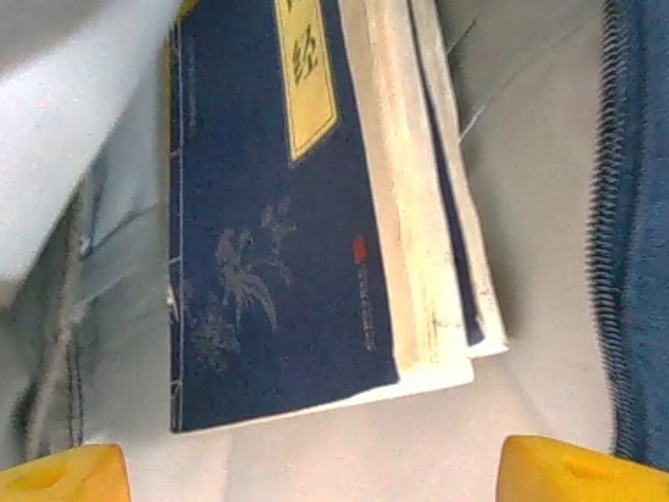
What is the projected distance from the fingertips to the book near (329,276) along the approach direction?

About 10.4 centimetres.

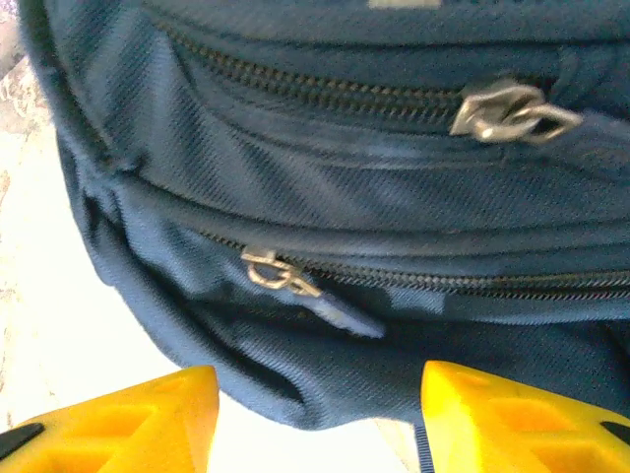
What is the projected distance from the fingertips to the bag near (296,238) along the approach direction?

About 3.1 centimetres.

